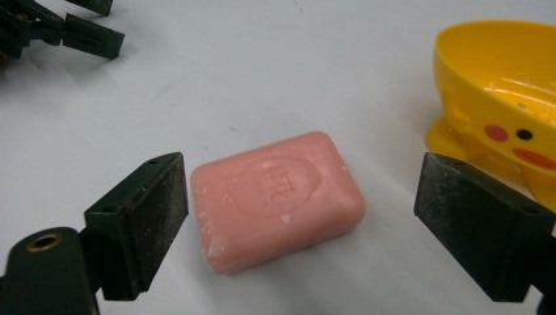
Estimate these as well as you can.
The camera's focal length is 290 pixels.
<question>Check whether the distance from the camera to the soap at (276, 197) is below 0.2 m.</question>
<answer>Yes.</answer>
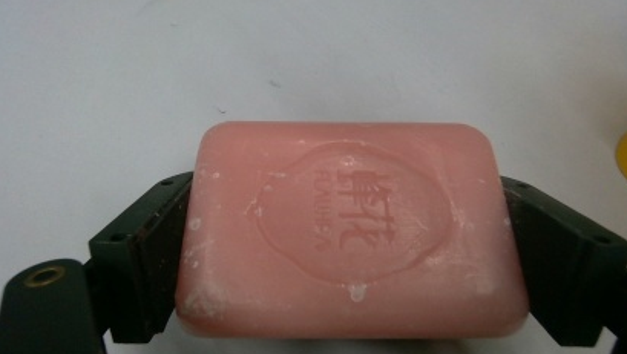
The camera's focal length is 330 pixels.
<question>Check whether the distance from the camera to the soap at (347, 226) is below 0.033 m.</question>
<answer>No.</answer>
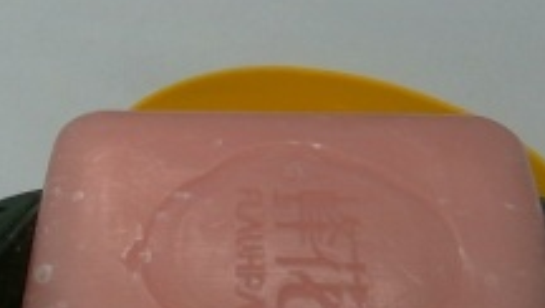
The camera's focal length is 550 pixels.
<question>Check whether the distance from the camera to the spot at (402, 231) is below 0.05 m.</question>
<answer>No.</answer>
